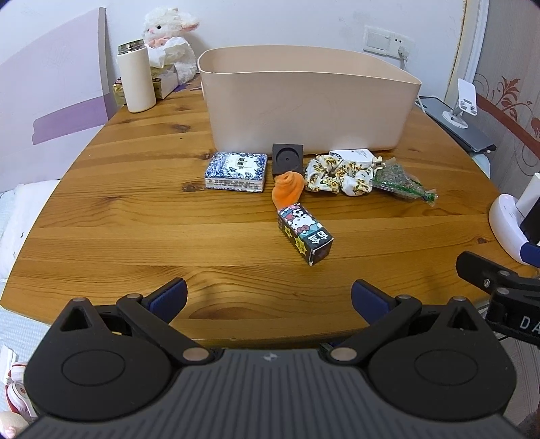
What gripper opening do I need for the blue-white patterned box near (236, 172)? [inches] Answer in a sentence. The estimated width of the blue-white patterned box near (236, 172) is 2.5 inches.
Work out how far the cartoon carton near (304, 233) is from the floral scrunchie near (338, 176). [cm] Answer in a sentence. Going straight from the cartoon carton near (304, 233) to the floral scrunchie near (338, 176) covers 9.6 centimetres.
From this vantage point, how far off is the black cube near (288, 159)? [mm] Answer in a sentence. The range from the camera to the black cube near (288, 159) is 256 millimetres.
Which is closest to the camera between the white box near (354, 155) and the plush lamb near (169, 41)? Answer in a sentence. When the white box near (354, 155) and the plush lamb near (169, 41) are compared by distance to the camera, the closer is the white box.
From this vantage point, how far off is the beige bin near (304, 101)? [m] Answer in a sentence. The z-distance from the camera to the beige bin near (304, 101) is 0.243 metres.
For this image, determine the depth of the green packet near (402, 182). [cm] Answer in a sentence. The camera is separated from the green packet near (402, 182) by 24.7 centimetres.
